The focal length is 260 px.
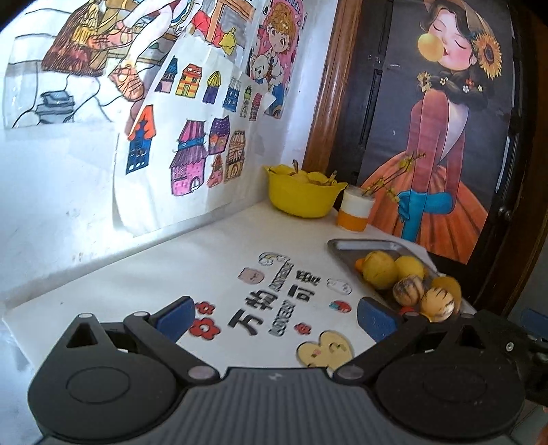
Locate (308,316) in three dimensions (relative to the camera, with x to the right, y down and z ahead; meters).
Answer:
(0.038, 0.091, 0.283)

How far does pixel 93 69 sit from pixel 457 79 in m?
1.095

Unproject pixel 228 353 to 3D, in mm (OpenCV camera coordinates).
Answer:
(-42, 103, 206)

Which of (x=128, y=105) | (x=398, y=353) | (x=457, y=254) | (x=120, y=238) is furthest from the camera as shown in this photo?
(x=457, y=254)

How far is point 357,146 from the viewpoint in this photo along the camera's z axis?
860mm

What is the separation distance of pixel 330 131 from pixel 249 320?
1.986ft

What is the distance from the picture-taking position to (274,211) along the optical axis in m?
0.622

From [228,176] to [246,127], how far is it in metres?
0.110

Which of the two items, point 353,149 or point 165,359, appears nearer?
point 165,359

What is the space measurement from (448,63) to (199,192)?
3.350ft

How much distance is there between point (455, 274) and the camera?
0.886 m

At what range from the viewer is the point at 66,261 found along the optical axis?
19.2cm

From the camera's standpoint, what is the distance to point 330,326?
0.892 ft

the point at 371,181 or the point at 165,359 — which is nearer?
the point at 165,359

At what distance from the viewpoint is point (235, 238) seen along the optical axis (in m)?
0.432

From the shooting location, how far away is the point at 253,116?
1.574 ft

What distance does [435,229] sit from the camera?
86.0 centimetres

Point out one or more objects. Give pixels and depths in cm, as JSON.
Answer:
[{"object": "yellow fruit", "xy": [378, 274], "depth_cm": 34.4}]
